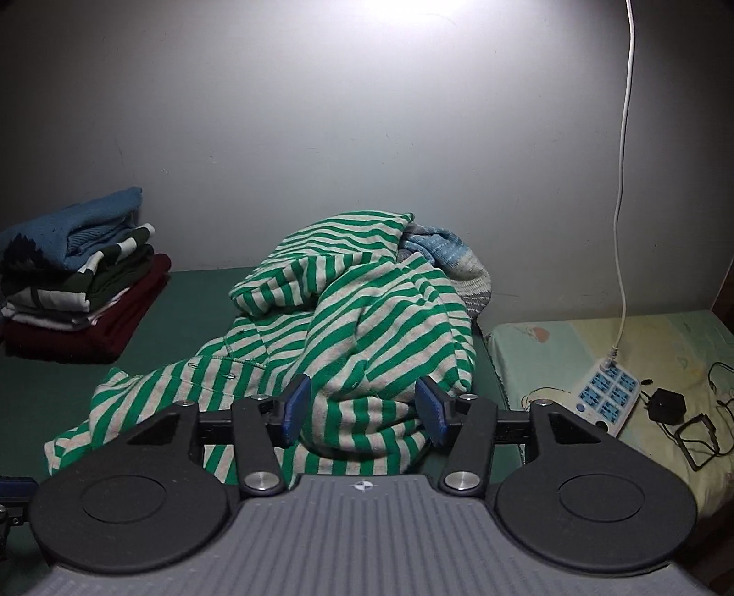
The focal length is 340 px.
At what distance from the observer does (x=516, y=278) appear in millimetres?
562

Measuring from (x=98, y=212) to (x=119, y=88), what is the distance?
215mm

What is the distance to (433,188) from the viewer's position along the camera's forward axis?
1.558 feet

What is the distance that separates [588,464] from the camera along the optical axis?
0.172 ft

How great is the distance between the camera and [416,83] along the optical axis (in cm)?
39.1

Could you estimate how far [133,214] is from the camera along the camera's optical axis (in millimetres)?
462

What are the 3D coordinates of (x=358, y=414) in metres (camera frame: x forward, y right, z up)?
(0.225, -0.003, -0.081)

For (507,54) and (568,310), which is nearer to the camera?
(507,54)

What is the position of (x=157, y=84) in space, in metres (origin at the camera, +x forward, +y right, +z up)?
(0.358, -0.299, 0.308)

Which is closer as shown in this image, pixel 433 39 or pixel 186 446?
pixel 186 446

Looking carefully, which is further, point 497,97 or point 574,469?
point 497,97

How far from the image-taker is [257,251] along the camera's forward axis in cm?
51.6

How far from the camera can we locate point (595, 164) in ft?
1.466

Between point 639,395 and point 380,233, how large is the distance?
0.504 m

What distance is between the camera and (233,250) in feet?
1.679

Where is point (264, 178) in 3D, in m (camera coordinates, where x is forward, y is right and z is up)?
(0.455, -0.141, 0.169)

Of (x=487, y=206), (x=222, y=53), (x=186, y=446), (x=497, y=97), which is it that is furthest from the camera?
(x=487, y=206)

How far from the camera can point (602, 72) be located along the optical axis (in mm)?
356

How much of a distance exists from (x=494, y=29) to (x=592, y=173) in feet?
0.947

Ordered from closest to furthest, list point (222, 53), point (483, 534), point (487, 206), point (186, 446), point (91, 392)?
point (483, 534) → point (186, 446) → point (91, 392) → point (222, 53) → point (487, 206)

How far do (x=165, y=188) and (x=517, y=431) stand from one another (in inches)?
21.48

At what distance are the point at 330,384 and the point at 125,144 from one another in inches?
19.27

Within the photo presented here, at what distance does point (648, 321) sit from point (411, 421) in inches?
27.26
